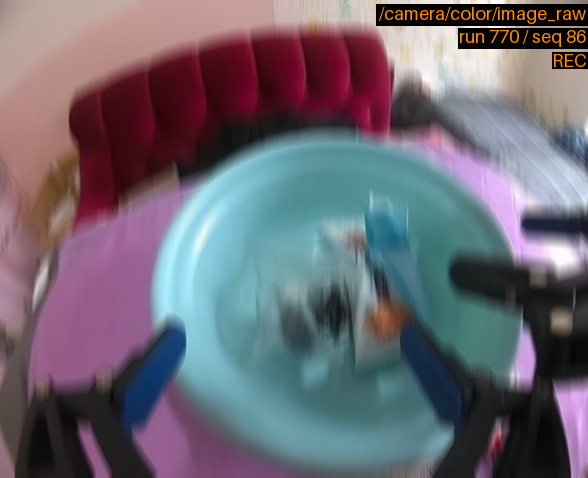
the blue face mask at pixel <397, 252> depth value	204 mm
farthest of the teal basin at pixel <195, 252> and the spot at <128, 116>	The spot at <128, 116>
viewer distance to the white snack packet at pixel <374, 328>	198 mm
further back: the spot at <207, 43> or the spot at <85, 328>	The spot at <207, 43>
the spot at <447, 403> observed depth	60 mm
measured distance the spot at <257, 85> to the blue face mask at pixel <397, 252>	806 mm
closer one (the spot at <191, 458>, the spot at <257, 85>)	The spot at <191, 458>
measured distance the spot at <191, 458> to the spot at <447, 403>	208 mm
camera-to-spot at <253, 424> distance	104 mm
